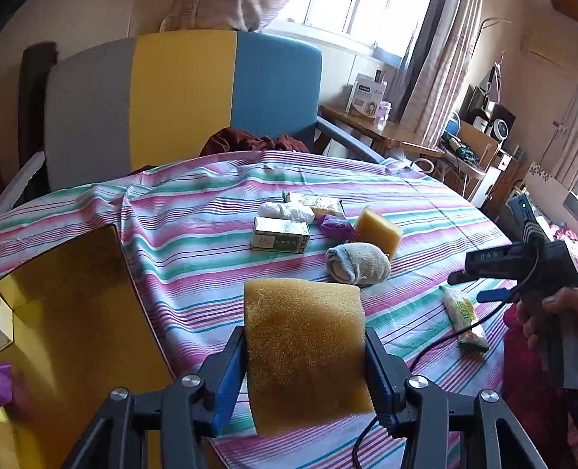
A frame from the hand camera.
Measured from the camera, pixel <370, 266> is 29 centimetres away.
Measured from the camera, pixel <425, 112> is 136 centimetres away.
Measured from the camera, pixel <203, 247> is 31 centimetres away.
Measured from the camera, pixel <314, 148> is 142 centimetres away.
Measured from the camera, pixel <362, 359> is 9 centimetres away.
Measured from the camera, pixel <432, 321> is 28 centimetres away.
